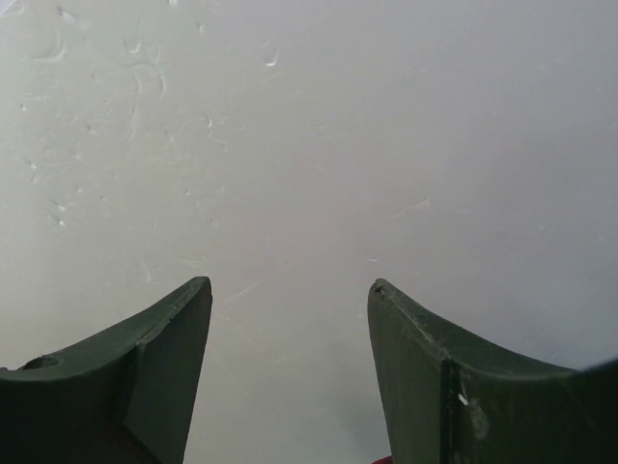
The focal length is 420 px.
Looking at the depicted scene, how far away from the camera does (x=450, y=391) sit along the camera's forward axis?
2.85 inches

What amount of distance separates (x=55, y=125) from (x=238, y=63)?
0.14 m

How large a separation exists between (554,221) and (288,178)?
7.75 inches

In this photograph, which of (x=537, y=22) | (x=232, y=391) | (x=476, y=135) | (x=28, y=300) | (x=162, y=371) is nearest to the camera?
(x=162, y=371)

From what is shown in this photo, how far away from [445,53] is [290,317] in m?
0.24

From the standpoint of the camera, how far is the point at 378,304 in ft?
0.44

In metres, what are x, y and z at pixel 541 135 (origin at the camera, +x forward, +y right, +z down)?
(0.274, 0.150, -0.062)

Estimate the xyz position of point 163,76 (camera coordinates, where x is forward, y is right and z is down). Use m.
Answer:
(0.263, -0.092, -0.099)

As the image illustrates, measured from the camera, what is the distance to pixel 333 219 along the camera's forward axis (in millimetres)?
315

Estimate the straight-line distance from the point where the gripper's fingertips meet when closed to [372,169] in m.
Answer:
0.16

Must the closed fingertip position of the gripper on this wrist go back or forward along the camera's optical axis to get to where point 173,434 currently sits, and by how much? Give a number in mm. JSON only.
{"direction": "back", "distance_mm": 46}

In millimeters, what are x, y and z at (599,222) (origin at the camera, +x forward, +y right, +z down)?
(308, 211, -7)

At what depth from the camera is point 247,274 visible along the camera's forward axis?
0.35 meters

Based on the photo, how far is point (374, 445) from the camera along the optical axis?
0.47 meters

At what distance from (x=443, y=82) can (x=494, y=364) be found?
0.729ft

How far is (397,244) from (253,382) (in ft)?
0.71

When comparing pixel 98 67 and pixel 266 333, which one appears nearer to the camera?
pixel 98 67

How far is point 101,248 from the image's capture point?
34.0 centimetres

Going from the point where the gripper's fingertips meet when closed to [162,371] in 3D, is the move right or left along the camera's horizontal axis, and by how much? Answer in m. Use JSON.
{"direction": "left", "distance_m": 0.026}

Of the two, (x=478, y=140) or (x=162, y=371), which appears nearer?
(x=162, y=371)

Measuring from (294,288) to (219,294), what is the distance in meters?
0.07

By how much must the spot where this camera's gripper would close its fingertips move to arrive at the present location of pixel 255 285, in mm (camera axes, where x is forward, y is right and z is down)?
(205, -38, 26)

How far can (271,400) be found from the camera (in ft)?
1.44

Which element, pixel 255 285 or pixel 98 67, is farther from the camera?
pixel 255 285

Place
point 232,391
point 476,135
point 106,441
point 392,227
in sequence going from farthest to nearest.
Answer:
point 232,391 > point 392,227 > point 476,135 > point 106,441

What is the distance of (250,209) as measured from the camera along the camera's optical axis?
12.32 inches

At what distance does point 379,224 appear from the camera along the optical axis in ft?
1.03
